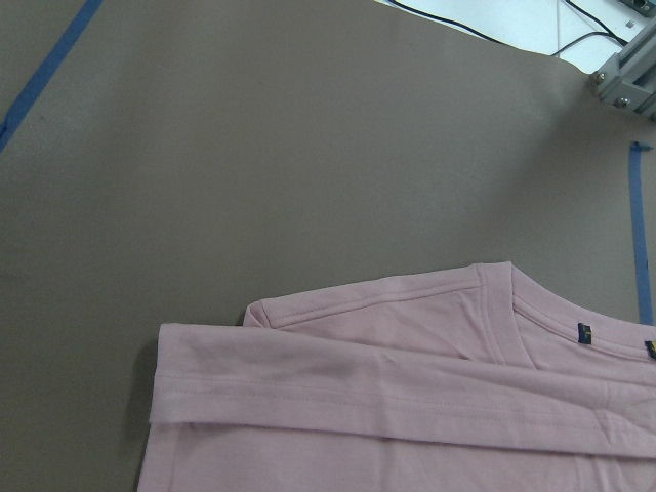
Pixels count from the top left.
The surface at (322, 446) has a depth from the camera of 22.7 cm.
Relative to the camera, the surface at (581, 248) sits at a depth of 31.2 cm.
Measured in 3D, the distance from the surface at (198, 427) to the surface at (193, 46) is 23.8 cm.
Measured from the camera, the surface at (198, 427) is 22.1 cm away.
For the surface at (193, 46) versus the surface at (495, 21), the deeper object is the surface at (495, 21).
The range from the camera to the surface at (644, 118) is 37.6 cm.
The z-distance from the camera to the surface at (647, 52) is 33.1 cm.
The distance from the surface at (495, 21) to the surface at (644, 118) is 25.4 cm.
